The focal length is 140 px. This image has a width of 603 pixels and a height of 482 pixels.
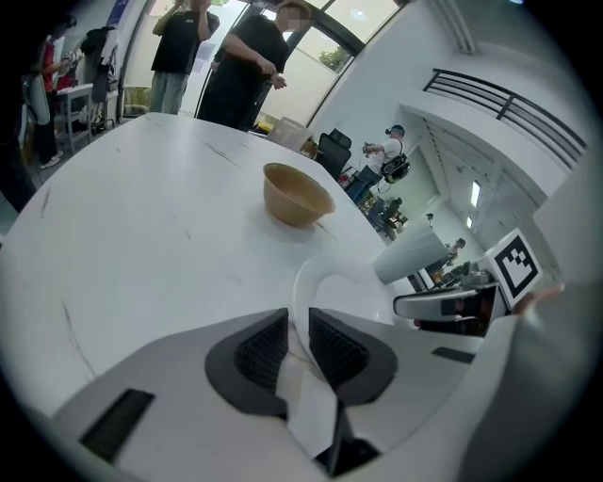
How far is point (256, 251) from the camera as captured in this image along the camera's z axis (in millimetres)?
151

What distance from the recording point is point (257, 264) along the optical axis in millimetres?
142

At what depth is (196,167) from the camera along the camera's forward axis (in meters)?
0.18

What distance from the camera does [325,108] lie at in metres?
1.85

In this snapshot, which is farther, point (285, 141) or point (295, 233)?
point (285, 141)

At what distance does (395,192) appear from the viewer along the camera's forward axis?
145.60 inches

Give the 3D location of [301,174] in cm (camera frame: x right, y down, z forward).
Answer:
(0.2, -11.2, 23.3)

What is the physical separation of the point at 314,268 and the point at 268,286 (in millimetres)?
61

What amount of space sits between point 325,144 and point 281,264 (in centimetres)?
199.6

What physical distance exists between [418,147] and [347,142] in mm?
2711

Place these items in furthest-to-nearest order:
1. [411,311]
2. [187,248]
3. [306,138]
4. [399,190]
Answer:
[399,190], [306,138], [411,311], [187,248]

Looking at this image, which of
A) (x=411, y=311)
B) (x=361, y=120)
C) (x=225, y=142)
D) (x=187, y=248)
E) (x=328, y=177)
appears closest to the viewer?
(x=187, y=248)

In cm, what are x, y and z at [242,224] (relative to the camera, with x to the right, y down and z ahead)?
(-6.9, -1.8, 16.3)

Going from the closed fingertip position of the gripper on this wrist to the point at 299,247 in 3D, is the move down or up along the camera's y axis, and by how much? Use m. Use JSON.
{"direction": "up", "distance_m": 0.043}

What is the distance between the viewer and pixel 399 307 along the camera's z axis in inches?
5.96

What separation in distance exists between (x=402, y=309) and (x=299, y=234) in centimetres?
17.2

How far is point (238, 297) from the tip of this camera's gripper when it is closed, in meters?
0.06

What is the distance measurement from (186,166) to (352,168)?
9.327 ft

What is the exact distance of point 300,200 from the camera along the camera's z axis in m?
0.25

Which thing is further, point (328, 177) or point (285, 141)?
point (285, 141)

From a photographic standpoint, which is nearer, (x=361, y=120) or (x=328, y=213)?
(x=328, y=213)

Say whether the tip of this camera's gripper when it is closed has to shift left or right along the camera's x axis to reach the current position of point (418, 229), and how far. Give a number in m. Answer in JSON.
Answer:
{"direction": "right", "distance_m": 0.172}

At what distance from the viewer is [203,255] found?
0.384ft

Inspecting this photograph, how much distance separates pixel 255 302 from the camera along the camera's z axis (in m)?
0.12

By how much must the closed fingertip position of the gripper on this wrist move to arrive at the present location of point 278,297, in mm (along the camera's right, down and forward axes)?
(-29, 2, 21)

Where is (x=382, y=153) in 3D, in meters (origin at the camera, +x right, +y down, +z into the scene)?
(1.144, -1.193, 1.637)

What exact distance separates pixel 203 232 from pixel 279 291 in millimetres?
98
